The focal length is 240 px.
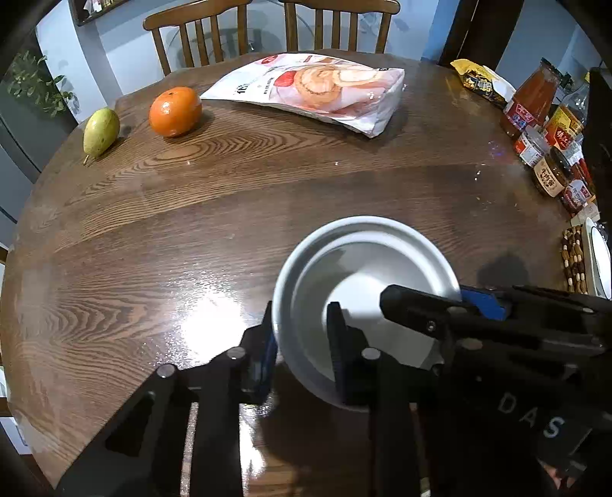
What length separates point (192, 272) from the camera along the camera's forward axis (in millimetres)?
155

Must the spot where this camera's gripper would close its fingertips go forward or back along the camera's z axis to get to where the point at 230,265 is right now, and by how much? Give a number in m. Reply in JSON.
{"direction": "forward", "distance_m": 0.028}

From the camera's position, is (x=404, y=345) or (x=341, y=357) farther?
(x=404, y=345)

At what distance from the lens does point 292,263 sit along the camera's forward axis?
0.094m

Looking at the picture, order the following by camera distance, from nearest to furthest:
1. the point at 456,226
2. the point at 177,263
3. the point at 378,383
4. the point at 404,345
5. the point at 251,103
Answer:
the point at 378,383 < the point at 404,345 < the point at 177,263 < the point at 456,226 < the point at 251,103

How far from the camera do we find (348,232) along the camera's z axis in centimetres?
10.7

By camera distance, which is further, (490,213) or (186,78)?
(186,78)

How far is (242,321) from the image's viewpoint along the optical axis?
14.4 centimetres

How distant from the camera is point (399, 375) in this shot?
62 mm

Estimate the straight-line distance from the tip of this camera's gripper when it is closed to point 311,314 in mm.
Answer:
8

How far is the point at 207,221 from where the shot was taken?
0.171 m

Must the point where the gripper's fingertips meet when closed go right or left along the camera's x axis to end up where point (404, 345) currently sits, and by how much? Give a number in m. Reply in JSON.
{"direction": "right", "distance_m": 0.054}

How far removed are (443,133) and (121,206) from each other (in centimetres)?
37.6

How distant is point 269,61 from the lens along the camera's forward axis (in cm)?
25.6

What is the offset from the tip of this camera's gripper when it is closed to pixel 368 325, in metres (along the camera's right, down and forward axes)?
(0.037, 0.011, 0.004)

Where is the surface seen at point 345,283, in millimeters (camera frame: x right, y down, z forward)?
(24, 21, 144)

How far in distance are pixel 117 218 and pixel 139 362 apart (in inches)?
5.36

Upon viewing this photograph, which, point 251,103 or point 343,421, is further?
point 251,103

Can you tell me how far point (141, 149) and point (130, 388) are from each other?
24.9 cm

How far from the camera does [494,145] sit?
24.3cm

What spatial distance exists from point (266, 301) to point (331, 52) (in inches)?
17.50

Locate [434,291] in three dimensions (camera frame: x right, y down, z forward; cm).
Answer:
(6.2, 2.0, 10.2)

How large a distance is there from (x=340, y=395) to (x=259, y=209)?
5.67 inches

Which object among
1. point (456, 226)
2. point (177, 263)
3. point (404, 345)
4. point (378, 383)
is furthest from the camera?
point (456, 226)

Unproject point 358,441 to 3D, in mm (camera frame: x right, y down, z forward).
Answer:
(33, 125, 113)

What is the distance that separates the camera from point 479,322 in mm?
63

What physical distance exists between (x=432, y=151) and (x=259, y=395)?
0.875 ft
